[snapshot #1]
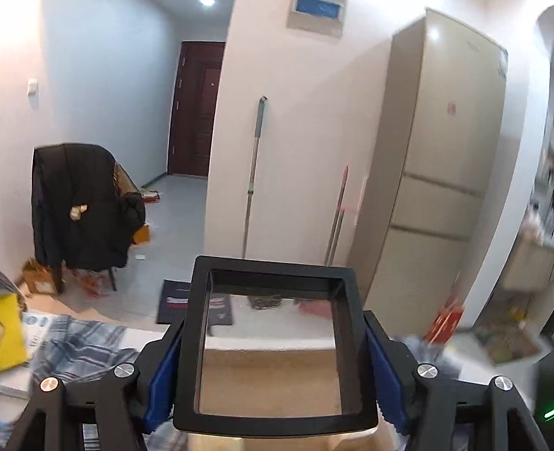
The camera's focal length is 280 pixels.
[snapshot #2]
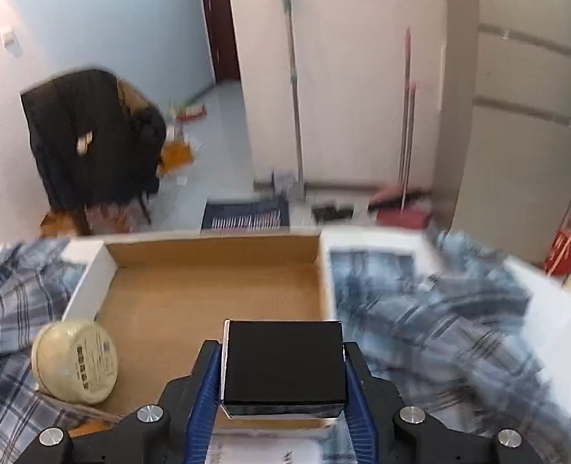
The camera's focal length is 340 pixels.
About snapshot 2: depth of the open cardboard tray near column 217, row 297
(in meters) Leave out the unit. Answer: 0.32
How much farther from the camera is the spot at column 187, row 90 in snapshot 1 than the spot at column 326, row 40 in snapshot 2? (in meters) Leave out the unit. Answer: 2.41
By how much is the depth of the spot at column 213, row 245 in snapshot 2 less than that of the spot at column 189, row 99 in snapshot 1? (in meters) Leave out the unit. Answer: 3.44
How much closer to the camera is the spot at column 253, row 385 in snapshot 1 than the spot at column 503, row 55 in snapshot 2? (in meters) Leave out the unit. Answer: 0.71
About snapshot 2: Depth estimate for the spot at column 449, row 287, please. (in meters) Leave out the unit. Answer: 0.29
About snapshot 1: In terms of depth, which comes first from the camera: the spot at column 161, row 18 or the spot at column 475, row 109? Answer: spot at column 475, row 109
